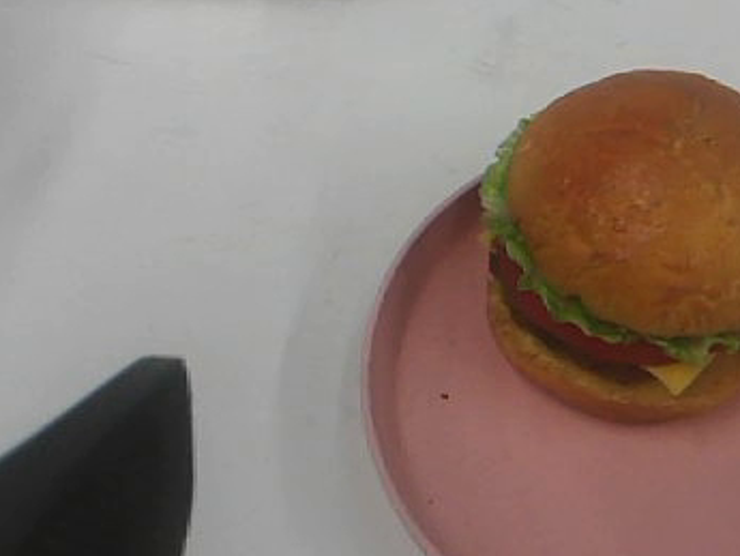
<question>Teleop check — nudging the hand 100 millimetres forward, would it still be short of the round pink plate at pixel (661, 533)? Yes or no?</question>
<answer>Yes</answer>
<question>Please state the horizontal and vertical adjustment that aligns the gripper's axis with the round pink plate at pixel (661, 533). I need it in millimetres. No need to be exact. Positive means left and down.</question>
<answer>[-52, +164]</answer>
